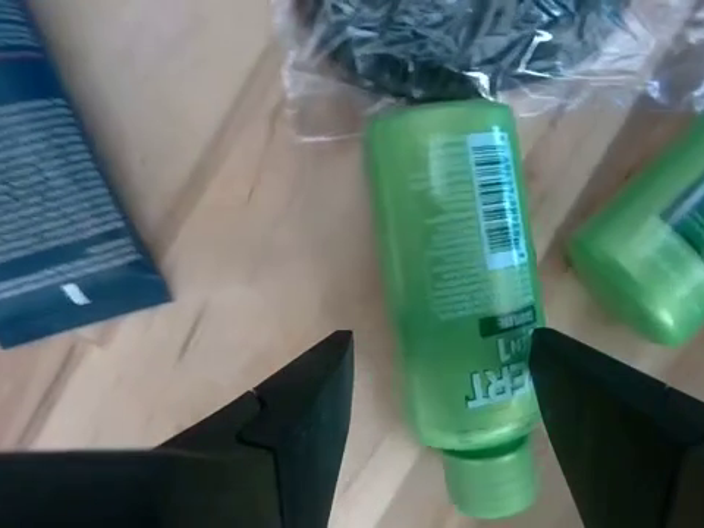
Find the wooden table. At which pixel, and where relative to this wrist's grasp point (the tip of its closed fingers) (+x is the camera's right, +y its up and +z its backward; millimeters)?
[220,191], offset (-58, 39, -28)

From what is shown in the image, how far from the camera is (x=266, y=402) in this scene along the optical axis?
7.1 cm

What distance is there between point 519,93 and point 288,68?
6.5 centimetres

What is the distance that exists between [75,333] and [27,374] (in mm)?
17

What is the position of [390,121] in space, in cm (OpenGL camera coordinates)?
(0.9, 3.4, -11.2)

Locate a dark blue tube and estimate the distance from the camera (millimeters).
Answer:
[28, 162], 124 millimeters

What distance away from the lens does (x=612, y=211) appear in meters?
0.112

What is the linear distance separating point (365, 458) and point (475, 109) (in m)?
0.097

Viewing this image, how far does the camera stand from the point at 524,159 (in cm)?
13.1

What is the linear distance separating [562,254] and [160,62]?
0.403ft

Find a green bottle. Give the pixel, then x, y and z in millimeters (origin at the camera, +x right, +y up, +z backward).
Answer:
(458, 279), at (25, -4, -109)

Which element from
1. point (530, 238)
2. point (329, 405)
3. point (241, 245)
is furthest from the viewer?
point (241, 245)

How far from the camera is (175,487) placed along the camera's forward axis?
0.039 metres

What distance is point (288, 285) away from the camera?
0.134 meters

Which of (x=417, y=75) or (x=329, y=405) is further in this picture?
(x=417, y=75)

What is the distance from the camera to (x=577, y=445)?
0.080 metres

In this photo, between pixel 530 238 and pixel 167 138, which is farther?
pixel 167 138

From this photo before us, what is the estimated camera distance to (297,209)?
0.134 meters

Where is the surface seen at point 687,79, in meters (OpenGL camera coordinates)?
(0.097, 0.054, -0.127)

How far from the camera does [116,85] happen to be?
13.6cm
